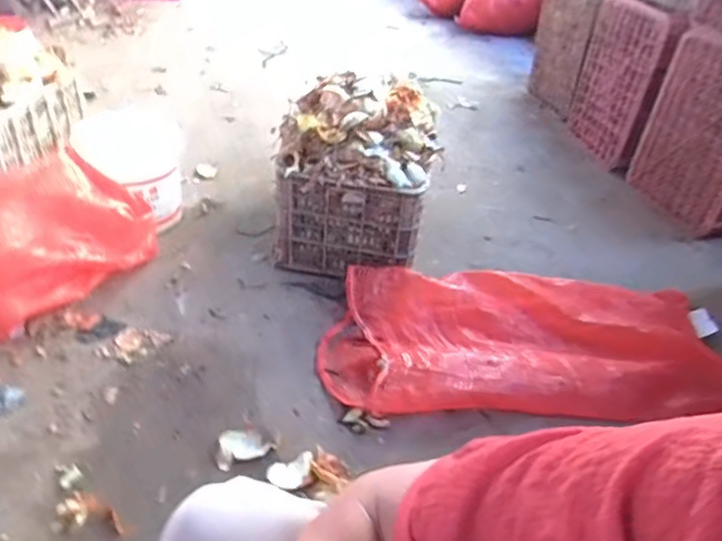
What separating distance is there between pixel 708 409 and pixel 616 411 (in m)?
0.20

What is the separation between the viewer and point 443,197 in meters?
1.77

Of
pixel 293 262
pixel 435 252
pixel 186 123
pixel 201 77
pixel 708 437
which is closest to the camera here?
pixel 708 437

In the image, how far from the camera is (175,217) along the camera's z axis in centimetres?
150.0

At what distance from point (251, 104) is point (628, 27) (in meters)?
1.38

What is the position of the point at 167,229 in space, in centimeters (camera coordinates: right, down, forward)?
(-50.9, -10.7, 148.3)

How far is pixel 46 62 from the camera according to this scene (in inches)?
58.64

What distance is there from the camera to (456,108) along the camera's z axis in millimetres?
2323

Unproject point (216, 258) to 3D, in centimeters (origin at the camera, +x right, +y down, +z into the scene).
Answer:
(-35.5, -3.0, 138.7)

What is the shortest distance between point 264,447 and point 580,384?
2.056ft

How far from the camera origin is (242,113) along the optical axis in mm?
2127

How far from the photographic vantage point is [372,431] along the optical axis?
3.447 feet

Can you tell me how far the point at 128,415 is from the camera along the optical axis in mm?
1023

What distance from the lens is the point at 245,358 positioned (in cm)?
118.2

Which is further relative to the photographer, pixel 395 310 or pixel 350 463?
pixel 395 310

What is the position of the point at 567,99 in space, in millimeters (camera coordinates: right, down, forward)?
(839, -697, 2350)

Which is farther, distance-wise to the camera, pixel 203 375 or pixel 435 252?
pixel 435 252

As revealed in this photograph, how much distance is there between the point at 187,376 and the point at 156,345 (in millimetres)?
126

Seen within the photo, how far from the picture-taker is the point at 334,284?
1356mm

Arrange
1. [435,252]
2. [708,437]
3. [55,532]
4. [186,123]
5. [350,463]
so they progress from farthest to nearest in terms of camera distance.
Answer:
[186,123]
[435,252]
[350,463]
[55,532]
[708,437]

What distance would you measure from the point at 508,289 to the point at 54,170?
1.05 m

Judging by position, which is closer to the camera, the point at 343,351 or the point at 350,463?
the point at 350,463

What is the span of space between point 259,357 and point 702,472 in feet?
3.37
